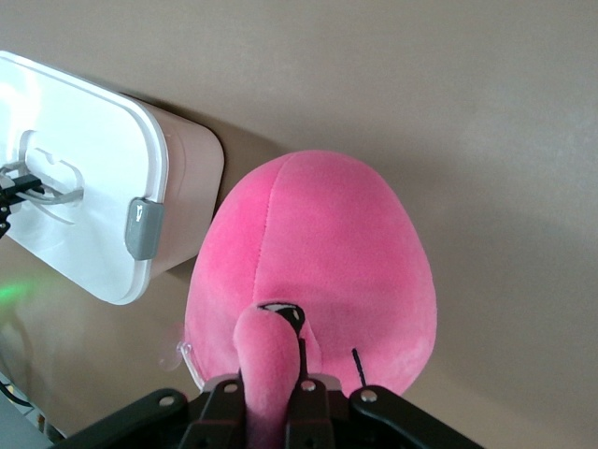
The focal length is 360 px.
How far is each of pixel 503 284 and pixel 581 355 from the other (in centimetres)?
9.5

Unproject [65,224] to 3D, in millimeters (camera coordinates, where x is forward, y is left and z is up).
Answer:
(430, 282, 2)

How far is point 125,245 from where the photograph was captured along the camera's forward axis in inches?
15.12

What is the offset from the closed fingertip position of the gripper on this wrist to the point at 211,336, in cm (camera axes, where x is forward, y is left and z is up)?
(0.6, 3.1, 0.8)

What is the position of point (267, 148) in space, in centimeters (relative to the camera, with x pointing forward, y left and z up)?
(46.1, 4.3, 9.9)

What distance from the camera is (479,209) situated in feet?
1.198

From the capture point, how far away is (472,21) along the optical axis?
33.8 cm

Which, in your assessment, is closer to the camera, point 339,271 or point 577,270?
point 339,271

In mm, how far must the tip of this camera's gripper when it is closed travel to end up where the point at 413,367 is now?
66

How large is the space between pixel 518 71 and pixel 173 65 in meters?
0.425

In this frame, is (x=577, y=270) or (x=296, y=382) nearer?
(x=296, y=382)

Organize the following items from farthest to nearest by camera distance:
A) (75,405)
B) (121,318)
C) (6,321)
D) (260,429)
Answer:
(6,321)
(75,405)
(121,318)
(260,429)

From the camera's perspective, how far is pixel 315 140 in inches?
16.99

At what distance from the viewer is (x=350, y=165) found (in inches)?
8.06

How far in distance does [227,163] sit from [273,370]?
16.31 inches

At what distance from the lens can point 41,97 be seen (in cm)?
40.6

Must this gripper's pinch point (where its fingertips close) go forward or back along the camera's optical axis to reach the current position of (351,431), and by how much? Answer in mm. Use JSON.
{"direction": "back", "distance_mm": 57}

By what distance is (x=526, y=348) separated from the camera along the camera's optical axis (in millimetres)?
369

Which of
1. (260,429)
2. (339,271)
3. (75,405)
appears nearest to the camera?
(260,429)

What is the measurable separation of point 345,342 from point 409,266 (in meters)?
0.051

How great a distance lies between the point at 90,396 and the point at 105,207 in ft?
1.915

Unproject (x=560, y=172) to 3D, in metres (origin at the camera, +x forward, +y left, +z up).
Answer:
(0.330, -0.238, 0.049)

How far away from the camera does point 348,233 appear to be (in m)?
0.180

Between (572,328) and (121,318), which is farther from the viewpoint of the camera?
(121,318)

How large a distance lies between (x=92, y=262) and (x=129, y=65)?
0.308m

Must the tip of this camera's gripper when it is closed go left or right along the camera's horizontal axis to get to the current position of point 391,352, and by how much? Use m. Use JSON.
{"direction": "right", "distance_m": 0.053}

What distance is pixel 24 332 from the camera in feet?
2.764
